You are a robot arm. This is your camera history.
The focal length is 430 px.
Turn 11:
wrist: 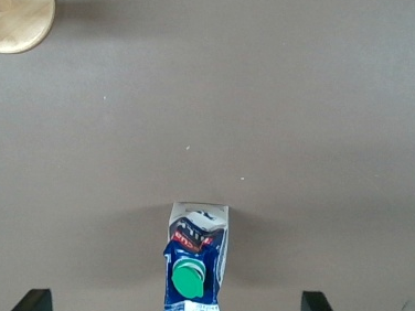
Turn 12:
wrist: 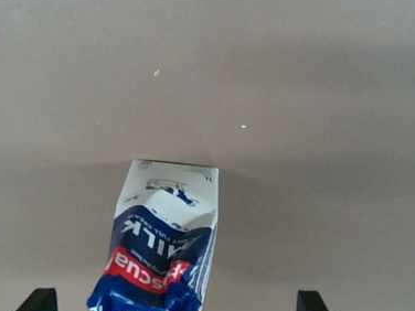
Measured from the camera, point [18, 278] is 41.1 centimetres away.
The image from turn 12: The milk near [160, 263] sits 23.8 centimetres from the camera.
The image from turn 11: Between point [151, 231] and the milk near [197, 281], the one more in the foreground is the milk near [197, 281].
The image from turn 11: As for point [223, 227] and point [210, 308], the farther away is point [223, 227].
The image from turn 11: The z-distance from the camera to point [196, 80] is 57.0 centimetres.
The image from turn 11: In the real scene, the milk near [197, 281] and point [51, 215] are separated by 29.4 centimetres, point to point.
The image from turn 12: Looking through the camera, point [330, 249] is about 40.9 centimetres away.
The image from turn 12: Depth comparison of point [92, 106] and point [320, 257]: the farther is point [320, 257].
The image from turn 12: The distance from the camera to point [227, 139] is 36.9 centimetres.
